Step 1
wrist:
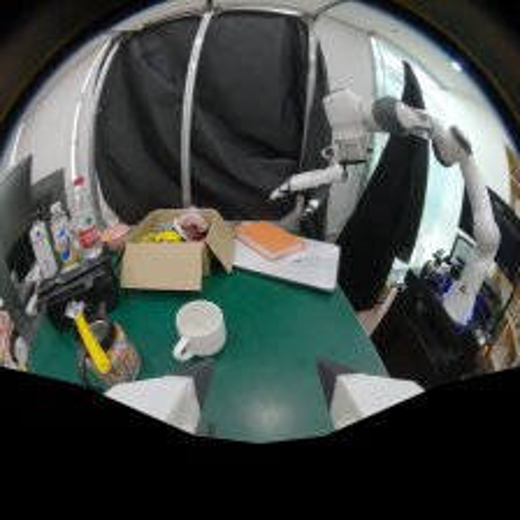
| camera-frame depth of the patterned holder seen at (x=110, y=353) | 24 cm |
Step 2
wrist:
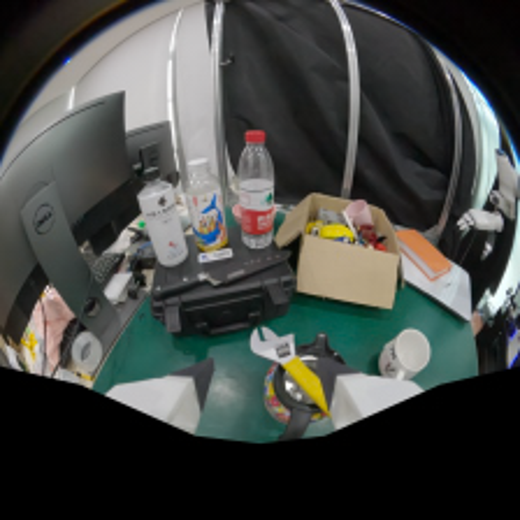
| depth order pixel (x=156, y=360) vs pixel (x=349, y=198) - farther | Pixel (x=349, y=198) |
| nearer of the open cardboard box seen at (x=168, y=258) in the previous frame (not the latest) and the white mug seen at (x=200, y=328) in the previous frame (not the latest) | The white mug |
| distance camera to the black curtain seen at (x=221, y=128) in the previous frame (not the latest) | 71 cm |
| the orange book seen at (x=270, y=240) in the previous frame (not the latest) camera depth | 72 cm |
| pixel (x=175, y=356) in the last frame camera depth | 35 cm |
